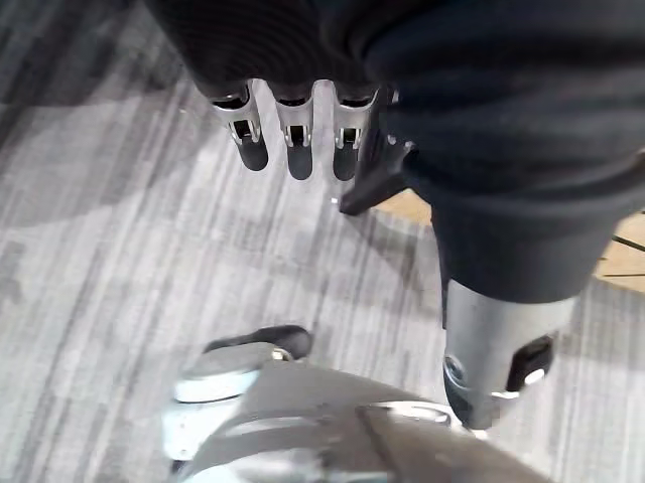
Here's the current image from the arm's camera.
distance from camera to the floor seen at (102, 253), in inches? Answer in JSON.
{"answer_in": 21.1}

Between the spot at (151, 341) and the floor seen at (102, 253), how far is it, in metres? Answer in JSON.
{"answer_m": 0.179}

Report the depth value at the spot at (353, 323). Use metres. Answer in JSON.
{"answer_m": 0.604}

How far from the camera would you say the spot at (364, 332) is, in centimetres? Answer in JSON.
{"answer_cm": 60.7}

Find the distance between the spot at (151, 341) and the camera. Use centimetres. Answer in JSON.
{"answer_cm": 52.7}

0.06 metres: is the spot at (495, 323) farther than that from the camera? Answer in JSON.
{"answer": true}

